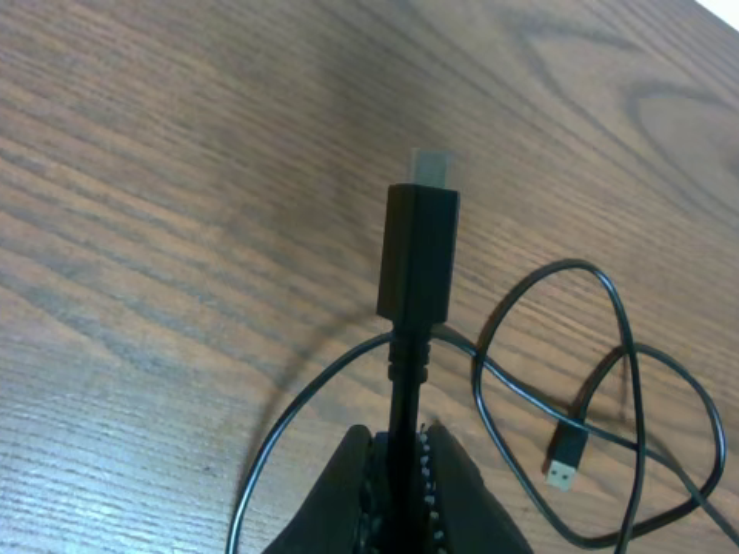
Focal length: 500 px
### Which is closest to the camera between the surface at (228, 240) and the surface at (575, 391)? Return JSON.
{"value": "surface at (228, 240)"}

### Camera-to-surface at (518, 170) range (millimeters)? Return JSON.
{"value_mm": 288}

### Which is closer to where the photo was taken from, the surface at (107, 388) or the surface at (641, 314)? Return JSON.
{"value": "surface at (107, 388)"}

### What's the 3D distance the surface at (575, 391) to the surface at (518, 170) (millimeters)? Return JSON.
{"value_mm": 134}

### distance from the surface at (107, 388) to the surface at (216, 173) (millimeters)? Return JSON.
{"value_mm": 105}

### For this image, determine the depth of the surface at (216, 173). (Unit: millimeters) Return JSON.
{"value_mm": 238}

